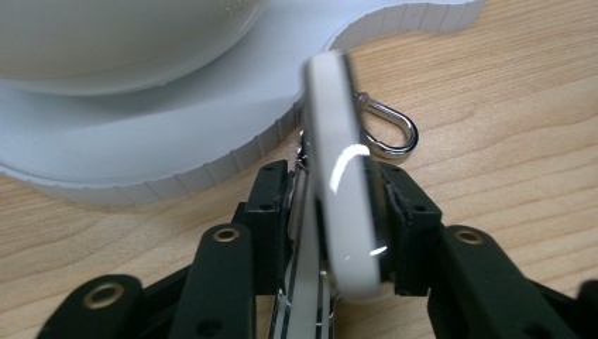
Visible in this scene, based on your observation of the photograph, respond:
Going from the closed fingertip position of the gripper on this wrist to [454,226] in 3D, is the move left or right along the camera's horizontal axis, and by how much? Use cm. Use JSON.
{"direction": "right", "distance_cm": 2.7}

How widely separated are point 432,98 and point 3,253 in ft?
0.580

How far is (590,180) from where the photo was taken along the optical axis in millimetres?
120

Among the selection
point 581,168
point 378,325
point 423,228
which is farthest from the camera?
point 581,168

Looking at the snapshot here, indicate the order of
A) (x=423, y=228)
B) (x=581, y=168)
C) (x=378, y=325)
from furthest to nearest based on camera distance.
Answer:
(x=581, y=168)
(x=378, y=325)
(x=423, y=228)

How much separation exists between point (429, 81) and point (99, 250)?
0.152 meters

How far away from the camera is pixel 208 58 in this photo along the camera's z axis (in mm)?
100

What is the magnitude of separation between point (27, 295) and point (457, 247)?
0.131 metres

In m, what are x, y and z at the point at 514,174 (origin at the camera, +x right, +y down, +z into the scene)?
(0.085, 0.002, 0.121)

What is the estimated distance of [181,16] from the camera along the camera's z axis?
0.245ft

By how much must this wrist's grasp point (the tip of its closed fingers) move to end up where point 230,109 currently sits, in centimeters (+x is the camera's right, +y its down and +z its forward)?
(-3.6, -3.1, 0.4)

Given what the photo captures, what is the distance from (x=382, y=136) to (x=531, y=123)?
66 mm

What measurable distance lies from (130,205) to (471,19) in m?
0.180

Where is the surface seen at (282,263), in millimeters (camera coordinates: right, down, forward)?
(-4, 23, 76)

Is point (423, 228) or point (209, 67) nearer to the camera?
point (423, 228)

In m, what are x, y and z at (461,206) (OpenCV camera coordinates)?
(0.061, 0.014, 0.115)

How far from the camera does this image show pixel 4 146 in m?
0.111

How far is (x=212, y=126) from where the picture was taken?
11.4cm

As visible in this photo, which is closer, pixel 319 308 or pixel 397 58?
pixel 319 308

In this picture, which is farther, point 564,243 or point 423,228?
point 564,243

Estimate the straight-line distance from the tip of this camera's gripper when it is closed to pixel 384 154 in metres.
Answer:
0.030

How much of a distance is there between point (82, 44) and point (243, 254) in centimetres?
6.2

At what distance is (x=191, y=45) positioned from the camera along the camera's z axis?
3.35 inches

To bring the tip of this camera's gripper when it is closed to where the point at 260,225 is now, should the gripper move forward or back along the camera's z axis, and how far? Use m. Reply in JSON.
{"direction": "back", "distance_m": 0.041}

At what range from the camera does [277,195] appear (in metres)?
0.079

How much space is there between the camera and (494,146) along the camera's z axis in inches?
4.98

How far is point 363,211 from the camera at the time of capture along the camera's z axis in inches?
2.89
